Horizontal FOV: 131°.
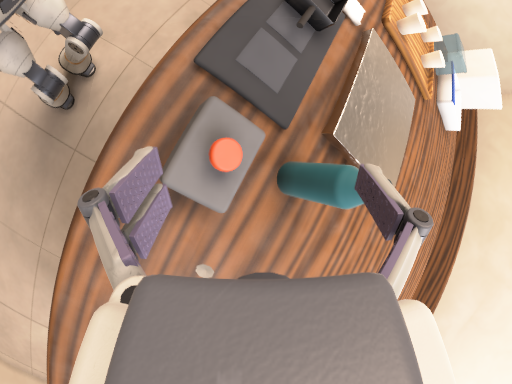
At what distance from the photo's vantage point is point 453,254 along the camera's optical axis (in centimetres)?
114.2

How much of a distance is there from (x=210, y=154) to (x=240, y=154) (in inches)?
1.28

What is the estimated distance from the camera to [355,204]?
24.6cm

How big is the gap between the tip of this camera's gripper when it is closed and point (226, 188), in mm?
138

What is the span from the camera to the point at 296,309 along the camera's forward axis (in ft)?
0.064

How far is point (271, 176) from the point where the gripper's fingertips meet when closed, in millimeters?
222

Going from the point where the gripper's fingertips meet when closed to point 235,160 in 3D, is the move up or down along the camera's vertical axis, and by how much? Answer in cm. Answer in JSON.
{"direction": "up", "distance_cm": 2.4}

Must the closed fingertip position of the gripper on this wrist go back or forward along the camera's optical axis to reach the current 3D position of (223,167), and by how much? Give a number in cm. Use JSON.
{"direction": "forward", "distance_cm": 9.7}

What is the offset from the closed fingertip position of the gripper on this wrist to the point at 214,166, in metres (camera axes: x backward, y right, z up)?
(-0.097, -0.046, 0.017)

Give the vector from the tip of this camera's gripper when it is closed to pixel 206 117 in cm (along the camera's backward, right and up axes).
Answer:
(-10.8, -5.9, 7.5)

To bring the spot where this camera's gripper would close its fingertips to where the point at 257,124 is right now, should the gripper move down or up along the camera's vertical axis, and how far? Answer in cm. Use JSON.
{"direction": "up", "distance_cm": 9.3}

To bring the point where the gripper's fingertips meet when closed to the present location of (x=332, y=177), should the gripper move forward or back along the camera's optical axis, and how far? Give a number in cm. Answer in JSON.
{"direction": "forward", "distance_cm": 12.3}

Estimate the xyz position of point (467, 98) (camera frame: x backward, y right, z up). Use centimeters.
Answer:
(-88.3, 135.0, 59.7)

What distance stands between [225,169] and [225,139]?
3.1 cm

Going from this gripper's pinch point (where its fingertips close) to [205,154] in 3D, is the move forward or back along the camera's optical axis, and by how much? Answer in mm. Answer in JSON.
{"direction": "forward", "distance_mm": 114}

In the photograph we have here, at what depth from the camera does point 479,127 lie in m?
1.527

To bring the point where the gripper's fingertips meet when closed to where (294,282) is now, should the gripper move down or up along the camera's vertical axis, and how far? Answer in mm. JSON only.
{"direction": "down", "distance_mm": 19}

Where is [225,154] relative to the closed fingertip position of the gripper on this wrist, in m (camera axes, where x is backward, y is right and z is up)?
(-0.096, -0.034, 0.029)

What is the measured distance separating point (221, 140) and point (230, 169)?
0.032 metres

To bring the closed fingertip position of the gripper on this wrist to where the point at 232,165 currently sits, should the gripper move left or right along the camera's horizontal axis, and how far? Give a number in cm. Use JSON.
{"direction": "left", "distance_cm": 2.8}
